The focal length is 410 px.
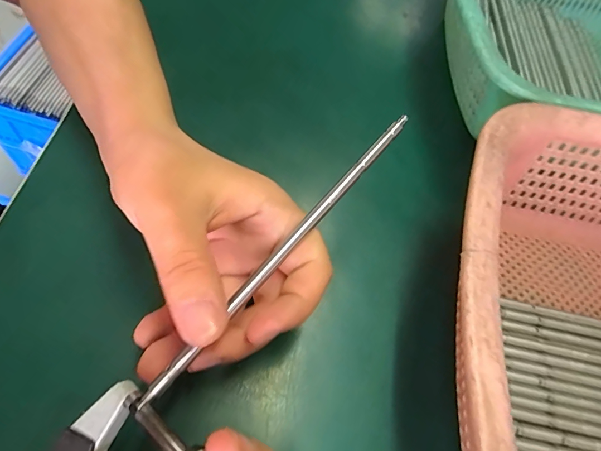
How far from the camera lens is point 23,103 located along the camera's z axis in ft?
2.51

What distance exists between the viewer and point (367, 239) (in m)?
0.26

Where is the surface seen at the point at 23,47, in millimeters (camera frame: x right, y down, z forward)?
(-518, -334, 773)

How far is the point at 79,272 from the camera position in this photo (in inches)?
9.03

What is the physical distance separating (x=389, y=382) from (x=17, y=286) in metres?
0.20

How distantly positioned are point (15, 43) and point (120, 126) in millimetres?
805

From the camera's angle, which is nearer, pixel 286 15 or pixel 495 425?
pixel 495 425

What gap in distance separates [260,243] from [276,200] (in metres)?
0.02

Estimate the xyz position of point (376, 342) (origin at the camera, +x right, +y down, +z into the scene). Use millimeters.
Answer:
(40, 62, 219)

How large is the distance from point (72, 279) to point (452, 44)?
0.999 feet

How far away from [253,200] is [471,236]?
0.09 m

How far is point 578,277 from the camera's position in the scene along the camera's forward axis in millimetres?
247

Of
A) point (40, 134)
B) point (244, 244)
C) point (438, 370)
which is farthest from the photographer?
point (40, 134)

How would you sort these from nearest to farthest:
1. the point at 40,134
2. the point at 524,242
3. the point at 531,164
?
the point at 531,164 < the point at 524,242 < the point at 40,134

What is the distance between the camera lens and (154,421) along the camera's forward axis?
138 mm

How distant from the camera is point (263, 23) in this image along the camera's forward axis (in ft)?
1.80

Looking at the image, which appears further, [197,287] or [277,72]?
[277,72]

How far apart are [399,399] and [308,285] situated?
0.09 metres

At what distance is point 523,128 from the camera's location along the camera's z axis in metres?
0.21

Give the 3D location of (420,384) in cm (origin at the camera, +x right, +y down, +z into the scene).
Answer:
(6.0, 8.0, 20.6)

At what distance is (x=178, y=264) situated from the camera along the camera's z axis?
14.5cm

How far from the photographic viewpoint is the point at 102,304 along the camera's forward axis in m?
0.23

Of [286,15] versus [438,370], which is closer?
[438,370]
